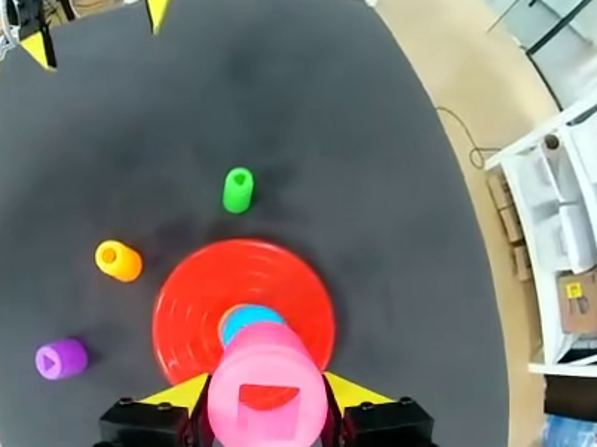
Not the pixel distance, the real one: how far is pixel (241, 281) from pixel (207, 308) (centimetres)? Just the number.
3.9
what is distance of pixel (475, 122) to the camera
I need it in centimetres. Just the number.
154.7
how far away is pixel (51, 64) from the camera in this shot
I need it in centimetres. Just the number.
16.7
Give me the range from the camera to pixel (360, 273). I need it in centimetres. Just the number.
32.6
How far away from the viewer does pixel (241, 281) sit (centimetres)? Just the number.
27.4
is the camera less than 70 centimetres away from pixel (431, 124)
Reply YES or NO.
YES.
